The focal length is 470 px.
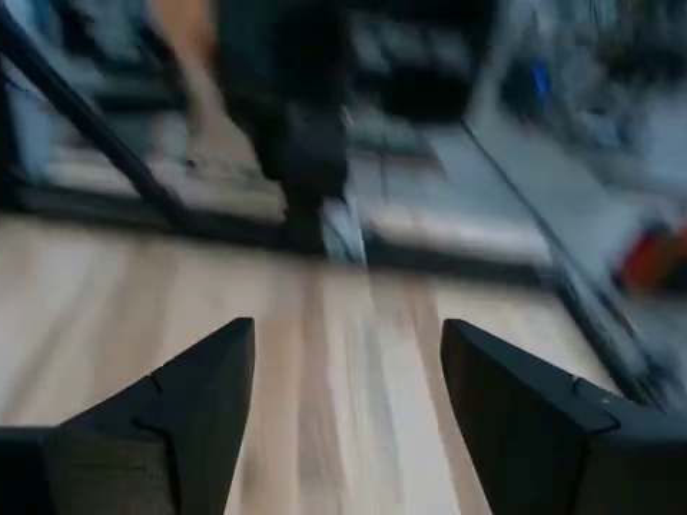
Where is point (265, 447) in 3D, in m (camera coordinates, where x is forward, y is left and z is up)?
(0.353, 0.061, -0.146)

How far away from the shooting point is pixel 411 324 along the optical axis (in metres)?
0.497

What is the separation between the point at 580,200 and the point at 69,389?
113.75 inches

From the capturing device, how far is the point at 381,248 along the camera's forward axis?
23.10 inches

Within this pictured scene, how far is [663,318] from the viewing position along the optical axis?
6.876ft

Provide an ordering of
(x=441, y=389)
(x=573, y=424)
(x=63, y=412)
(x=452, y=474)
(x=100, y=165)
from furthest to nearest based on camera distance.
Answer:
(x=100, y=165) > (x=441, y=389) > (x=452, y=474) > (x=63, y=412) > (x=573, y=424)

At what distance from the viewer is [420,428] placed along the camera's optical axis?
401 millimetres

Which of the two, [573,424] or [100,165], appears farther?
[100,165]

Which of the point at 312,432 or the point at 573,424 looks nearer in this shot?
the point at 573,424

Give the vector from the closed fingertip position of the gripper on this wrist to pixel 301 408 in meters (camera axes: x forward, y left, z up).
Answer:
(0.277, 0.038, -0.107)

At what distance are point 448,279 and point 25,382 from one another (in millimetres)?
446

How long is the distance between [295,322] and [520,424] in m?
0.393

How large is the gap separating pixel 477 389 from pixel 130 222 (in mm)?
503

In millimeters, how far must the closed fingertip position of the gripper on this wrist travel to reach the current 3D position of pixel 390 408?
322

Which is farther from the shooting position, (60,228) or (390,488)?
(60,228)

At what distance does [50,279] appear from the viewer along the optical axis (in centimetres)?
42.5

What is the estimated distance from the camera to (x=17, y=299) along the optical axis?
398 millimetres

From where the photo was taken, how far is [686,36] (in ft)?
12.103

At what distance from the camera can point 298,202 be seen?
1.828 ft

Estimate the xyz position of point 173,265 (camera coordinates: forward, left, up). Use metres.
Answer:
(0.480, 0.181, -0.008)

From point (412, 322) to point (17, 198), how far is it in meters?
0.464

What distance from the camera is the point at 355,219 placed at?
0.617 metres

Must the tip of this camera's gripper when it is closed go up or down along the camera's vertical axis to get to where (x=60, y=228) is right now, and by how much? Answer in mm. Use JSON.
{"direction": "up", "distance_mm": 51}

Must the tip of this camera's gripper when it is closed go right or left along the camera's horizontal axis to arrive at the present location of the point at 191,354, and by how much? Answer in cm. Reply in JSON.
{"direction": "left", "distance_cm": 2.9}

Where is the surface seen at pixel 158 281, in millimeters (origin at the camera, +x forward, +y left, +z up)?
(457, 188, -24)

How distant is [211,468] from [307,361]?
358 mm

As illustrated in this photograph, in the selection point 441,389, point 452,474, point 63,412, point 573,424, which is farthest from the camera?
point 441,389
